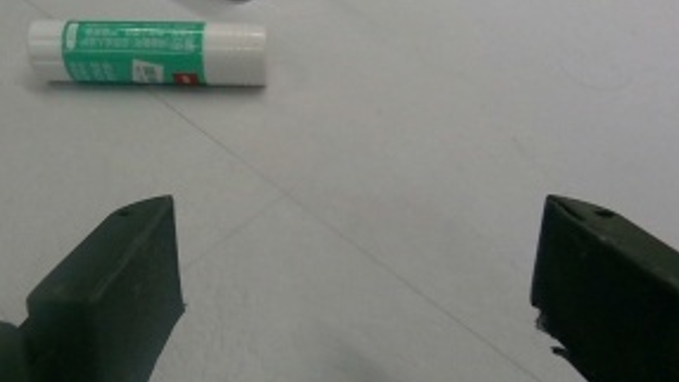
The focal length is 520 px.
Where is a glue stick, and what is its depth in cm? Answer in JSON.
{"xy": [86, 51], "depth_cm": 20.6}
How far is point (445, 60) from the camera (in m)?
0.246
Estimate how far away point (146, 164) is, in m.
0.192
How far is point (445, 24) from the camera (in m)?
0.268
